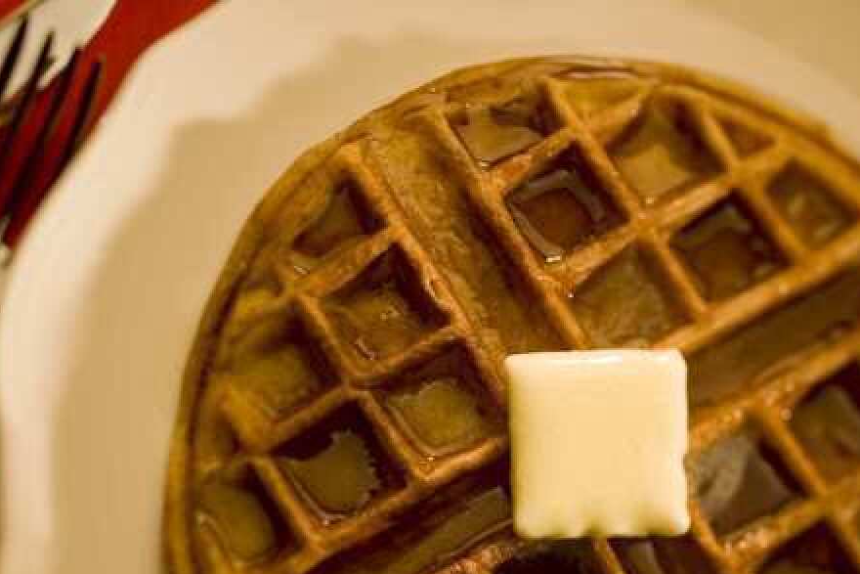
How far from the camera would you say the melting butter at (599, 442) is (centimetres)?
It's roughly 39.4 centimetres from the lens.
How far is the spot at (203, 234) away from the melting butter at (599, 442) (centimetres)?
Straight line: 9.7 centimetres.
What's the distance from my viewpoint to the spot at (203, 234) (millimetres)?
It's roughly 444 millimetres from the lens.
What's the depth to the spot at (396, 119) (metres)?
The camera is 0.423 metres from the spot at (396, 119).
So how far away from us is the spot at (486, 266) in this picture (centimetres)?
Looks like 41.4 centimetres.
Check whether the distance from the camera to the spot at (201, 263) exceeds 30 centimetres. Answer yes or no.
yes
